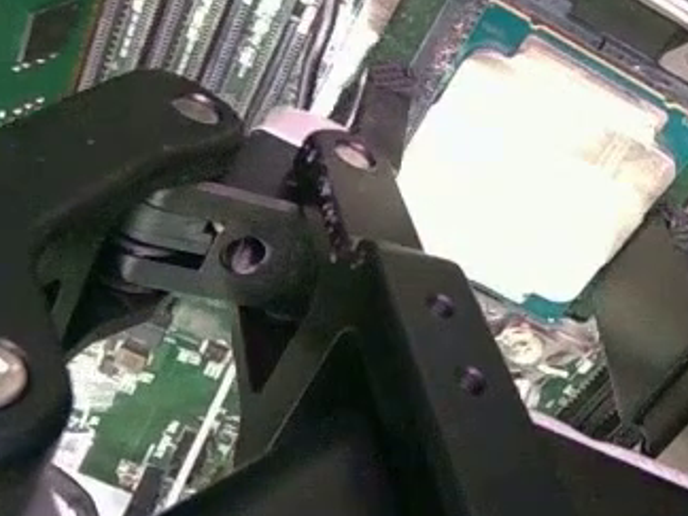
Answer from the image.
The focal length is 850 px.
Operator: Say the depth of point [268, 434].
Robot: 10.2 centimetres.
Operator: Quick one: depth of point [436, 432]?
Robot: 7.0 centimetres.
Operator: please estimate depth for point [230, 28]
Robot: 14.9 centimetres.
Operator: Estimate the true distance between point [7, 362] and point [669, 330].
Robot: 9.5 centimetres.
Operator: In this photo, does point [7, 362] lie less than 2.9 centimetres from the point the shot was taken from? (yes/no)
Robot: No.
